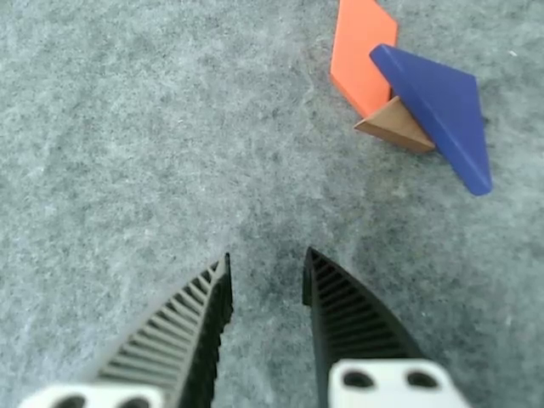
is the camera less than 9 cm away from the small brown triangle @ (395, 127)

nope

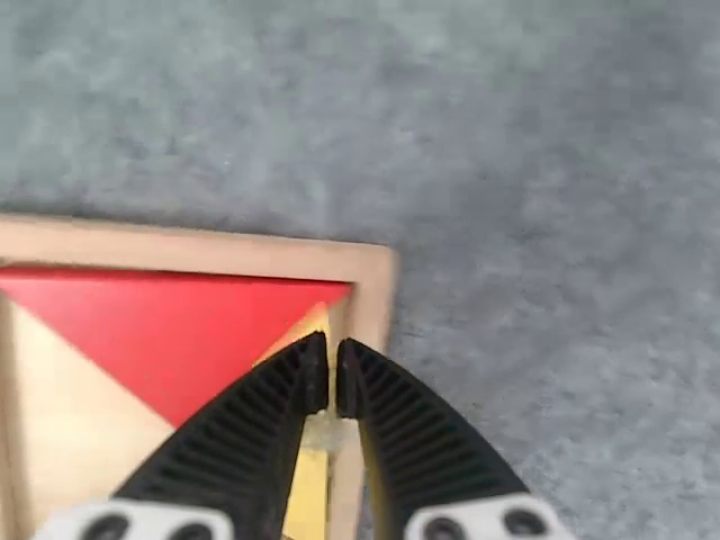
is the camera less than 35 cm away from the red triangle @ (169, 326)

yep

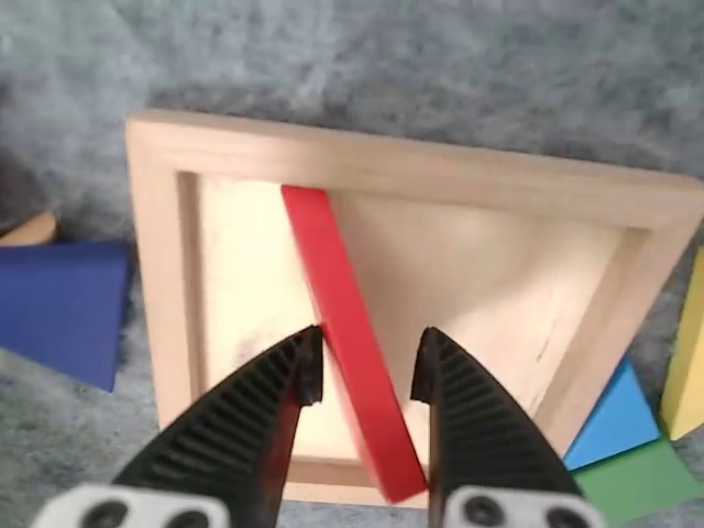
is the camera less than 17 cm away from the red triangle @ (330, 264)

yep

